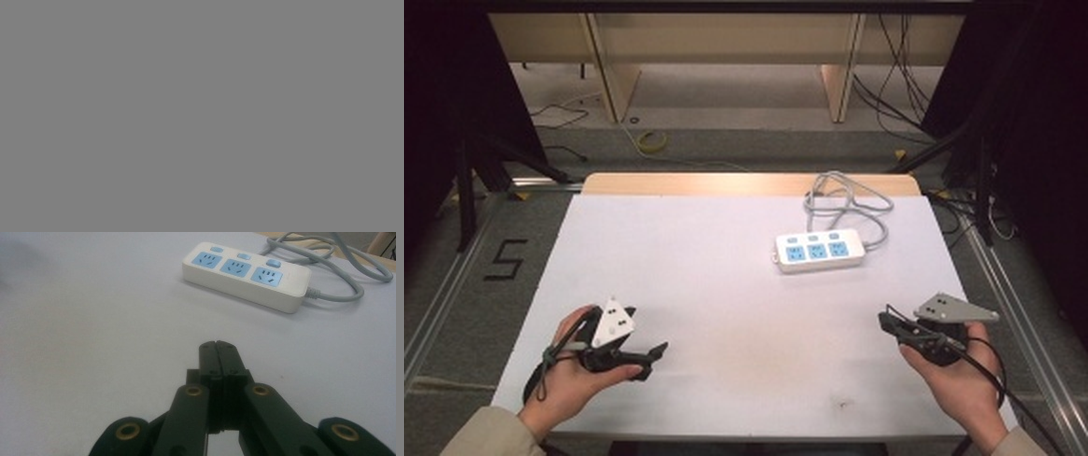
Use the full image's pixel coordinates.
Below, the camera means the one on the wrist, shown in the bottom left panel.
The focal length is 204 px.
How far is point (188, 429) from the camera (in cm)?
5.4
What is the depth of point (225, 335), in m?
0.236
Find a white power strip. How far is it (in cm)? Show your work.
Pixel: (248, 276)
Edge pixels: (188, 255), (304, 292)
Apparent span = sqrt((304 - 188)^2 + (292 - 255)^2) = 122 px
True span: about 16.0 cm
Distance = focal length * true span / apparent span = 204 * 16.0 / 122 = 26.8 cm
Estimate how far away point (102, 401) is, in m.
0.185
